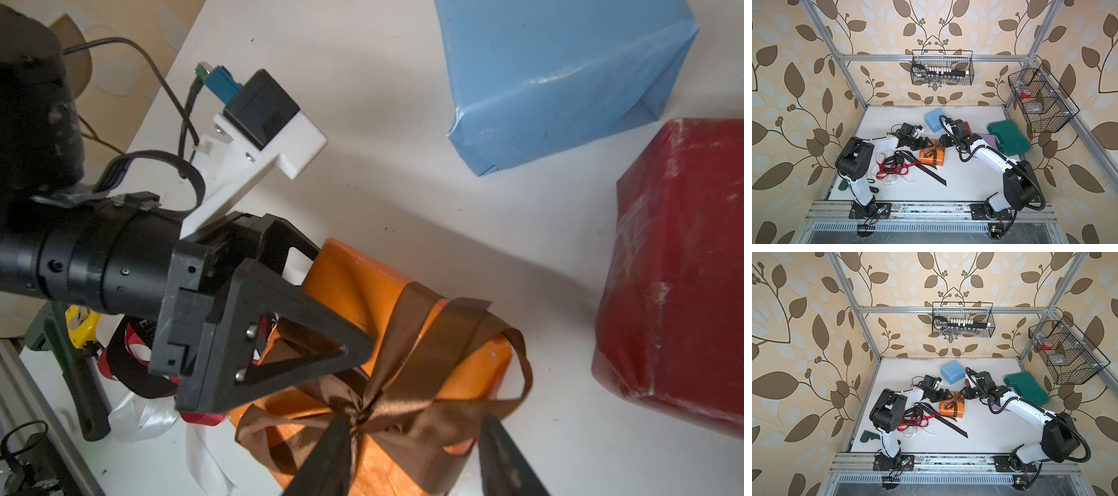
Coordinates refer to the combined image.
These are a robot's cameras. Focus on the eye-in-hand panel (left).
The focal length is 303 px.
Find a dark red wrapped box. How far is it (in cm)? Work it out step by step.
Position in the image: (721, 277)
Edges: (714, 119), (714, 429)
Size in pixels = 429 - 119 = 310 px
Actual size ~ 13.4 cm
Depth = focal length * actual size / size in pixels = 303 * 13.4 / 310 = 13.1 cm
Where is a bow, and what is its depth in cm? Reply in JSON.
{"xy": [373, 408], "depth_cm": 16.3}
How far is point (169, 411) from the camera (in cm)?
31.1
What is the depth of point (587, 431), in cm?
19.8
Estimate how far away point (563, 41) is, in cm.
18.2
